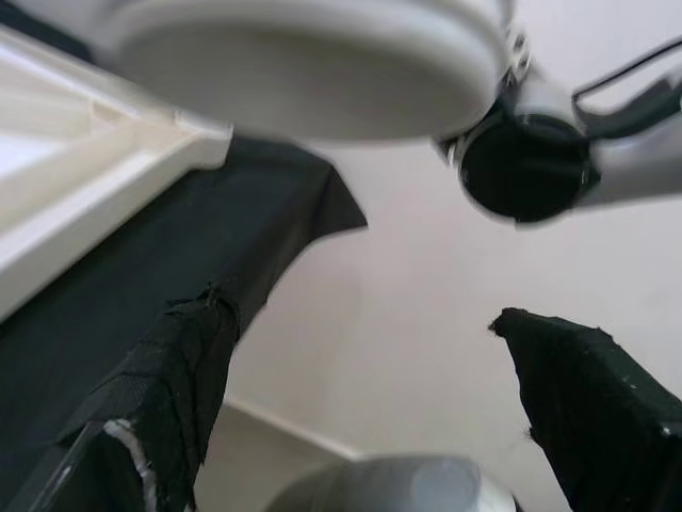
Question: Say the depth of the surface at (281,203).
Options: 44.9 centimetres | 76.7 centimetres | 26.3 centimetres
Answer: 44.9 centimetres

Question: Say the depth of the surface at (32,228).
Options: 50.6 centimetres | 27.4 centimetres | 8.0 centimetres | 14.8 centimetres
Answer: 27.4 centimetres

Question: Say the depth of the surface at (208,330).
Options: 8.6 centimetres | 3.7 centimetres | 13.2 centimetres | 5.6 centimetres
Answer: 8.6 centimetres

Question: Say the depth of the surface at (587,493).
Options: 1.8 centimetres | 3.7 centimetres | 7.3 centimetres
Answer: 7.3 centimetres

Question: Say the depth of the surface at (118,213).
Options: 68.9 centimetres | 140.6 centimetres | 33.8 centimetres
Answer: 33.8 centimetres

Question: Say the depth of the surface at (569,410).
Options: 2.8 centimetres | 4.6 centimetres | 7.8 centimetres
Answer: 7.8 centimetres

